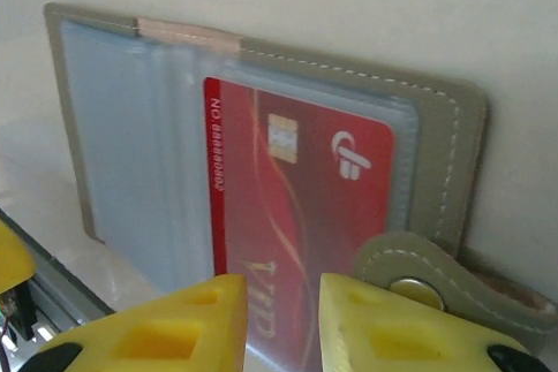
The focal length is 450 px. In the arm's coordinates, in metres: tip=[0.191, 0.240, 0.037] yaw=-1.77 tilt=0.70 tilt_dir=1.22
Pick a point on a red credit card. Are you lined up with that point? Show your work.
Red credit card: pixel (299, 169)
Spot straight below the gripper: (334, 255)
Offset right in the picture ≈ -0.011 m
Offset up in the picture ≈ 0.019 m
Picture right, in the arm's axes = (cos(yaw), sin(yaw)) = (cos(-1.77), sin(-1.77)) = (-0.198, -0.980)
Picture up, in the arm's axes = (-sin(yaw), cos(yaw)) = (0.980, -0.198)
Move = offset right × picture right + offset up × picture up = -0.011 × (-0.198, -0.980) + 0.019 × (0.980, -0.198) = (0.021, 0.007) m
New position = tip + move = (0.191, 0.240) + (0.021, 0.007) = (0.212, 0.247) m
Distance to move = √(0.021² + 0.007²) = 0.022 m
Lined up (within 0.02 m)? 0.022 ≥ 0.02, so no
